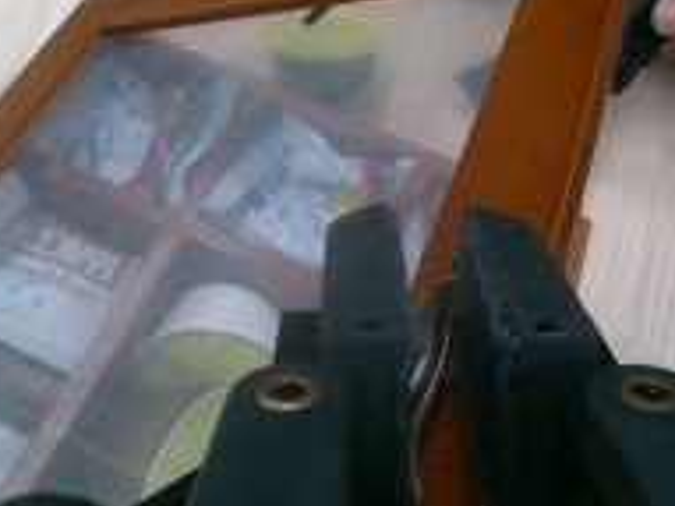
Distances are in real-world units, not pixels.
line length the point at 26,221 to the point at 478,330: 183 mm
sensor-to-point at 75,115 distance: 258 mm
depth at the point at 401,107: 200 mm
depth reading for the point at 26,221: 234 mm
